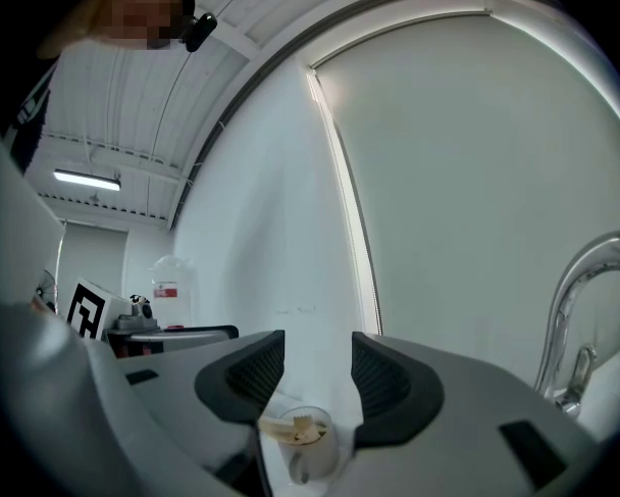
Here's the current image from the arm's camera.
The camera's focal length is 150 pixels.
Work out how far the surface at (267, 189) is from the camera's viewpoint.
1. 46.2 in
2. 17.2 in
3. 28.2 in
2

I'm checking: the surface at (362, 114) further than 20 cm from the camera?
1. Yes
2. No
1

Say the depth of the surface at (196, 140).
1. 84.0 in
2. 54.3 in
2

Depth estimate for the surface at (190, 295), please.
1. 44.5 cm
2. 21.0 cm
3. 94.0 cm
3

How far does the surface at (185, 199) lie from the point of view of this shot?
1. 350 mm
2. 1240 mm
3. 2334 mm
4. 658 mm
3

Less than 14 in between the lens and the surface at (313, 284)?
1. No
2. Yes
2

